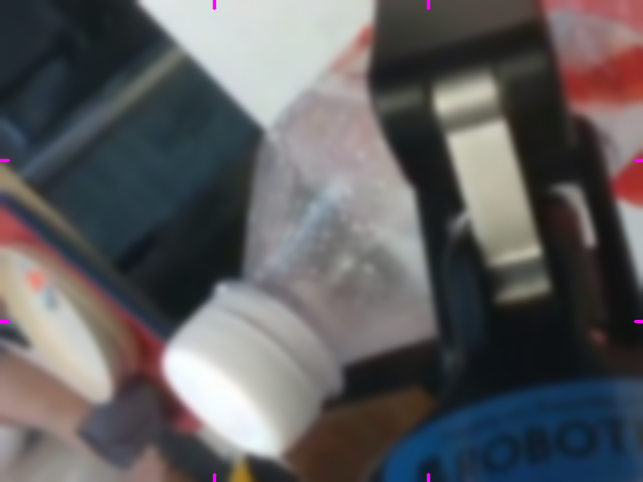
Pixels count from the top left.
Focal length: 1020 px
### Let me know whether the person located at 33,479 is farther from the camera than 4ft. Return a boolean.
True

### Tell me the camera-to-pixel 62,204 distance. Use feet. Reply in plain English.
It's 10.5ft away.

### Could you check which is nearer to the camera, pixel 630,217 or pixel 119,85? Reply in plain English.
Pretty sure it's pixel 630,217.

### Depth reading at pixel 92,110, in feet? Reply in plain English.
It's 5.3ft away.

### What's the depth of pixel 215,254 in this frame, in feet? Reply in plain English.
Somewhere near 5.5ft.

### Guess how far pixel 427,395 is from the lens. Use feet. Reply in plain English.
Depth: 2.9ft.

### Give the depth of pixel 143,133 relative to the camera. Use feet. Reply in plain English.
Close to 8.5ft.

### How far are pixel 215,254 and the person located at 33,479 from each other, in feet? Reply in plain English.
Somewhere around 1.7ft.

